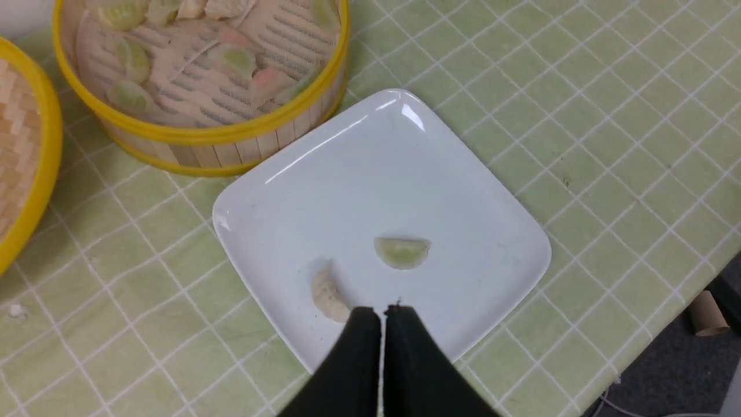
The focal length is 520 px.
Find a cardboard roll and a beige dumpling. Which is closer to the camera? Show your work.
Cardboard roll: at (707, 313), depth ~ 113.7 cm
Beige dumpling: at (328, 292), depth ~ 41.9 cm
Depths: 41.9 < 113.7
Closer: beige dumpling
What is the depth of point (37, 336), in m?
0.417
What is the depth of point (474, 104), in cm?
53.3
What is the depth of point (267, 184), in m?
0.469
